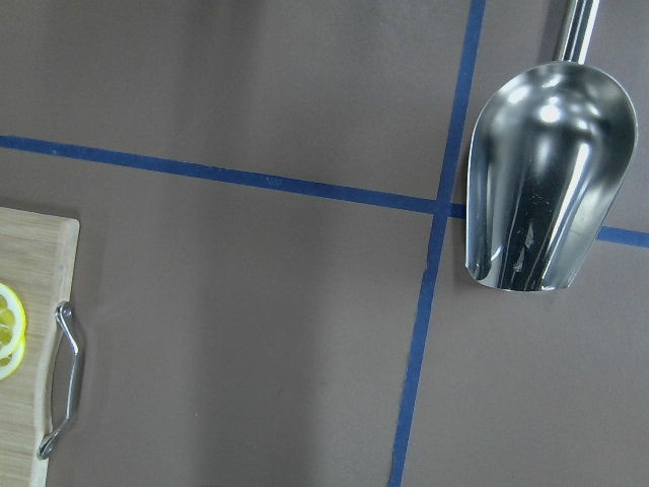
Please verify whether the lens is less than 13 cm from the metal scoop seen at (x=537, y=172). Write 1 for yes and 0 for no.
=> 0
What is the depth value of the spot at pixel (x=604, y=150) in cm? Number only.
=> 29.5
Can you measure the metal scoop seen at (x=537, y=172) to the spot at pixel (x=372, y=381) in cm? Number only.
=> 18.3
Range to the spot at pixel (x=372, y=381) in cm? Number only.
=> 34.0
